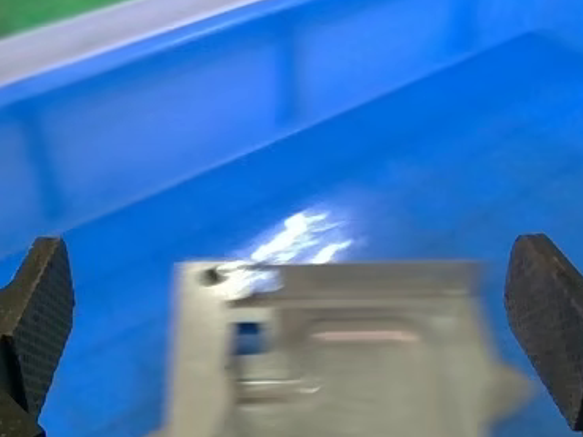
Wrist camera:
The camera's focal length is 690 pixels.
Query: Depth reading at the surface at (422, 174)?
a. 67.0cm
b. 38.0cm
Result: b
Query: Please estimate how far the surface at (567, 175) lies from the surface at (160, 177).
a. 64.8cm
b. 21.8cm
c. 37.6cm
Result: b
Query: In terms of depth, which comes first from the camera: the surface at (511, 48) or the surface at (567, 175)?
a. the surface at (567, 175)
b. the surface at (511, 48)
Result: a
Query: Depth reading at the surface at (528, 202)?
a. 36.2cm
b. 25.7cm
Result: a
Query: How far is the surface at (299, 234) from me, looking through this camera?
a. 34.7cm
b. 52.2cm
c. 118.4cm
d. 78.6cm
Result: a
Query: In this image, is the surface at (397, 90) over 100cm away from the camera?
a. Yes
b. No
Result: b
